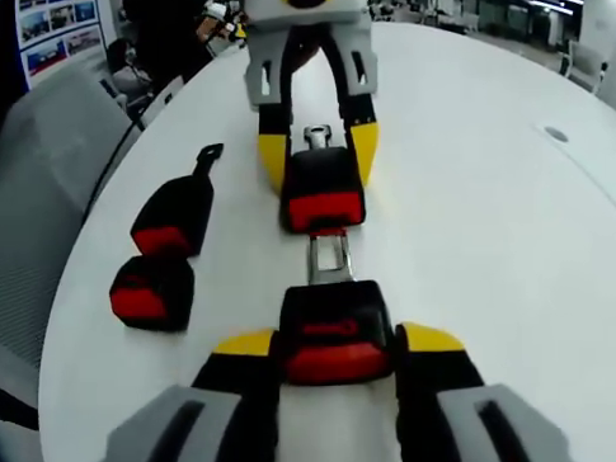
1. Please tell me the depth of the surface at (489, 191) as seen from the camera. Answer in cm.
About 17.7 centimetres
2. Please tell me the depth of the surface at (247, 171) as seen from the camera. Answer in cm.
About 23.4 centimetres
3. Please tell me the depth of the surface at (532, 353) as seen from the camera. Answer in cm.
About 9.4 centimetres
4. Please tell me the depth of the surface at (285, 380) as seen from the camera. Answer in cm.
About 11.0 centimetres
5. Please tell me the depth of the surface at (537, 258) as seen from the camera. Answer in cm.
About 12.9 centimetres
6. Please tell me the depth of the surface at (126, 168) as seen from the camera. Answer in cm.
About 28.9 centimetres
